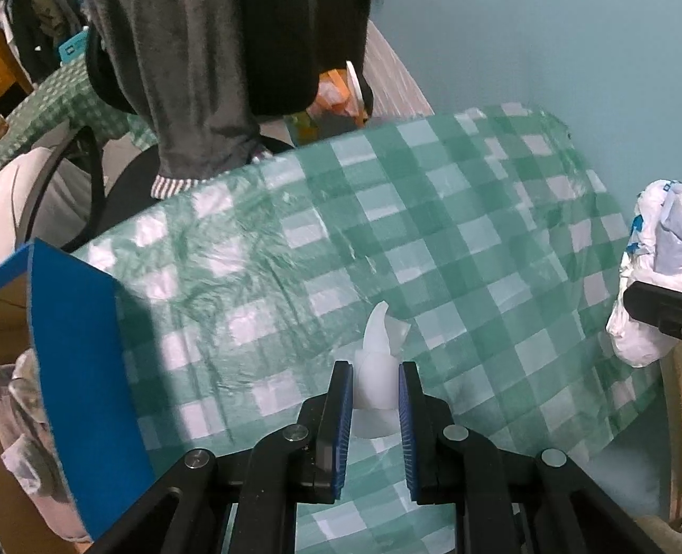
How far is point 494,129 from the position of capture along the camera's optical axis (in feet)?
0.994

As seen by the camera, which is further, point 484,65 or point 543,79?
point 484,65

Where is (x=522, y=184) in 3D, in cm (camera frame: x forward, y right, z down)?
(28.4, 18.2, -9.6)

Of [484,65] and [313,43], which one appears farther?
[484,65]

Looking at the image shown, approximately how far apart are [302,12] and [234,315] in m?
0.367

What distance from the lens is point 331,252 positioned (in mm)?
266

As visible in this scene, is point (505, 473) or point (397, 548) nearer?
point (505, 473)

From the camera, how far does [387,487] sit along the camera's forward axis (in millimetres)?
213

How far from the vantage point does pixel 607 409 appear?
0.714ft

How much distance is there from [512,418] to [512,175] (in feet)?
0.772

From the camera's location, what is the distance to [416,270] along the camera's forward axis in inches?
10.28

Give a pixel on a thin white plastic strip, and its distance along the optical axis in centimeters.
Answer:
(376, 353), 11.8 centimeters

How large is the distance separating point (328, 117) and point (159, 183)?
46.0cm

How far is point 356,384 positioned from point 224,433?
168 mm

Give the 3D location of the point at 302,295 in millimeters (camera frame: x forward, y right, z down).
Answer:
(256, -30, 15)

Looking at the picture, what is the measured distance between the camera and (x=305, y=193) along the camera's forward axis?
0.921 feet

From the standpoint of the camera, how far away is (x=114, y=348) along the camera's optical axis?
0.763 ft

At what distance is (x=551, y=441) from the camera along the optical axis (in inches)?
8.47
